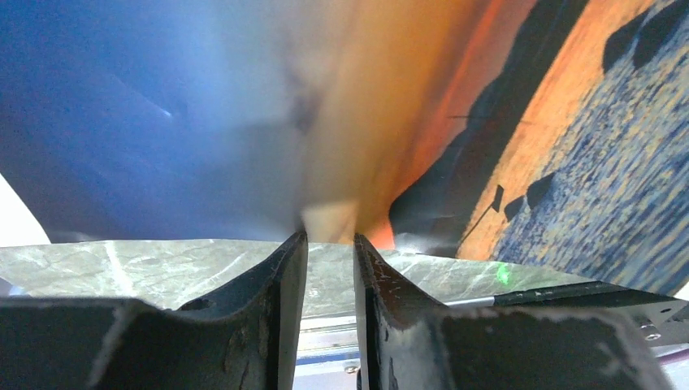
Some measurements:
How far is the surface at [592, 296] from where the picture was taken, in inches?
8.6 in
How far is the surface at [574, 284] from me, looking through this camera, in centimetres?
21.0 cm
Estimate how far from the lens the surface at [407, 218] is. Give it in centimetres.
14.6 cm
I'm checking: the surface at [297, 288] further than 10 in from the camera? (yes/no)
no
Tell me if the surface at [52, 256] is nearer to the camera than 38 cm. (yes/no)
yes
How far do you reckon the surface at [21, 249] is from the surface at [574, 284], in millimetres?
287 mm
